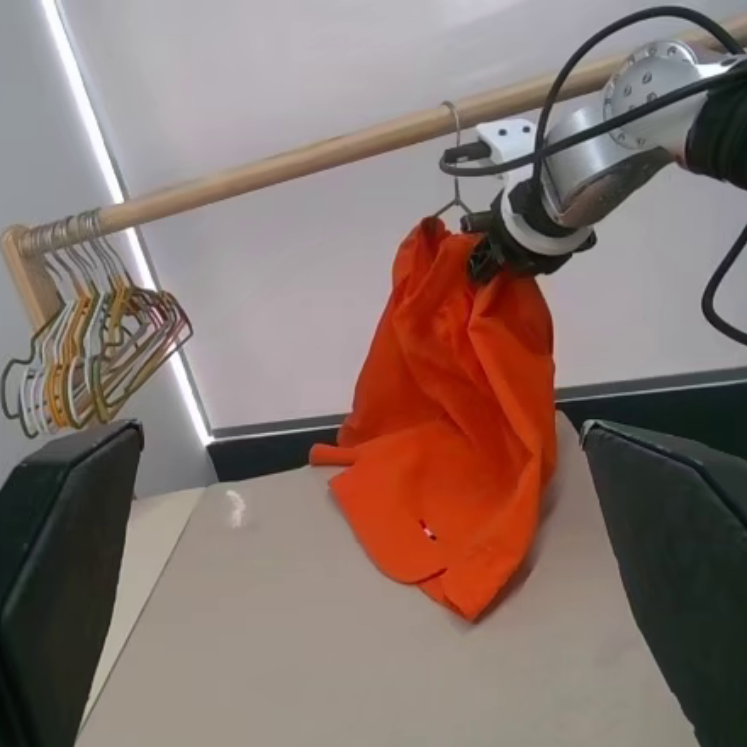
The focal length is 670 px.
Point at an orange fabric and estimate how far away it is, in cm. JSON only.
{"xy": [445, 449], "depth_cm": 60.4}
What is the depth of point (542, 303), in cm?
51.8
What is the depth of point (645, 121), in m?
0.361
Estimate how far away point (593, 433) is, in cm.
10.1
